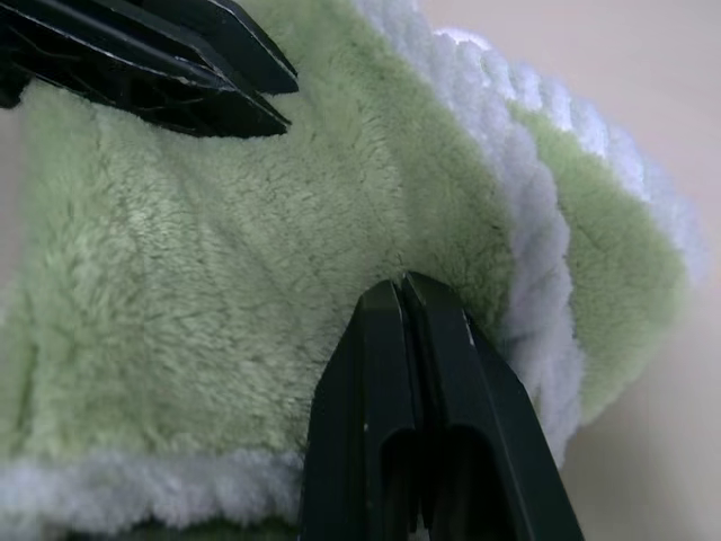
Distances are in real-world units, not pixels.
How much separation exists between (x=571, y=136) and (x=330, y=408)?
7.7 cm

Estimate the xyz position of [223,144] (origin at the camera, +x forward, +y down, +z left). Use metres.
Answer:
(0.105, -0.030, 0.031)

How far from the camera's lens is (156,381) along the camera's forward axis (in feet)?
0.223

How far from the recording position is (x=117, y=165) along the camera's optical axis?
3.38 inches

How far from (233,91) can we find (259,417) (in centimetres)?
7.0

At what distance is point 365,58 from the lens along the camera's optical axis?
0.107 m

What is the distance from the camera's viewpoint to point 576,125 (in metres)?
0.098

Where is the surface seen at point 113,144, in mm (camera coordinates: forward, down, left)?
(89, -25, 49)

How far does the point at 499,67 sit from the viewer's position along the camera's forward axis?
109 mm

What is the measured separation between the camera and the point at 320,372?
0.078 meters

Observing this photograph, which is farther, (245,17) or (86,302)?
(245,17)

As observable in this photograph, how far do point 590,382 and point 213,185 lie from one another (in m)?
0.086

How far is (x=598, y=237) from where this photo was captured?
86 millimetres

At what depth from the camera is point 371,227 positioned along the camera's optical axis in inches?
3.83

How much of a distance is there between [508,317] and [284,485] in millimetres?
47

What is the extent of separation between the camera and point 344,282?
3.65 inches

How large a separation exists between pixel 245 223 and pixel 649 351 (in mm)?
83

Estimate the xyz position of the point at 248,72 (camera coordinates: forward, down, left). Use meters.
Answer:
(0.110, -0.049, 0.026)

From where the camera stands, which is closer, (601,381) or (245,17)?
(601,381)

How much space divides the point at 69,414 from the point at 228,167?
0.201 feet
